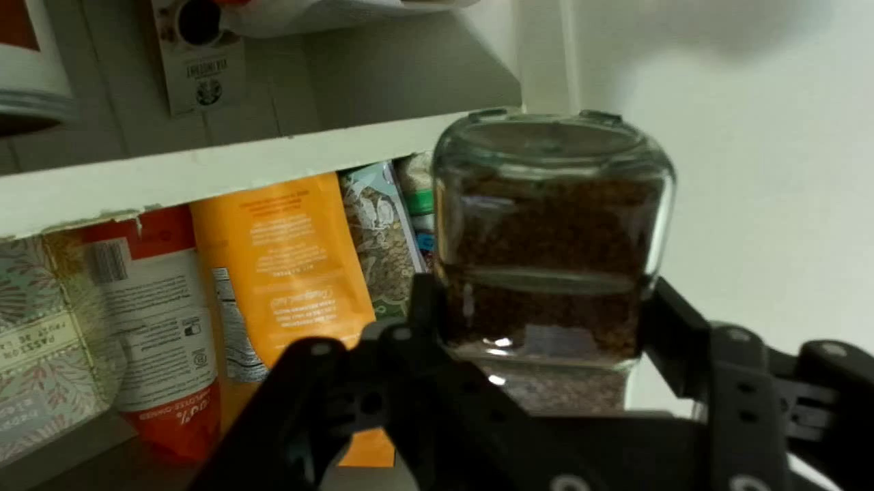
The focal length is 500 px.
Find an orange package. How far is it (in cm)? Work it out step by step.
Pixel: (271, 230)
Edges: (216, 314), (365, 283)
Span in pixels = sqrt((365 - 216)^2 + (314 - 283)^2) = 152 px
True span ≈ 8.3 cm
Distance = focal length * true span / span in pixels = 500 * 8.3 / 152 = 27.3 cm
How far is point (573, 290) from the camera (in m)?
0.124
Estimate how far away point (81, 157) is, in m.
0.441
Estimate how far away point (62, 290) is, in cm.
23.0
